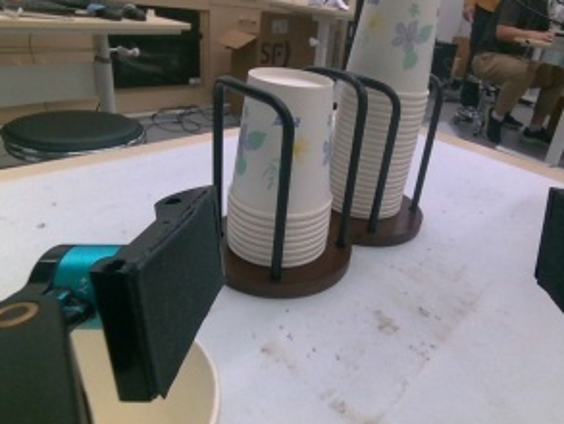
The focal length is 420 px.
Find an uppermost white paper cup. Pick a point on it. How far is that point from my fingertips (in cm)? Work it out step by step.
Where the fingertips would meet: pixel (380, 229), depth ≈ 11.2 cm
Uppermost white paper cup: pixel (395, 37), depth ≈ 29.5 cm
Ahead = object depth − fingertip depth = 29.5 − 11.2 = 18.3 cm
Right of the fingertips ≈ 2.8 cm
Down from the fingertips ≈ -12.5 cm
Distance = √(ahead² + right² + down²) = √(18.3² + 2.8² + (-12.5)²) = 22.3 cm
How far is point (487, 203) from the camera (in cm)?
46.1
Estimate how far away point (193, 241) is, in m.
0.082
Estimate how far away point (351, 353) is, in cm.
23.3
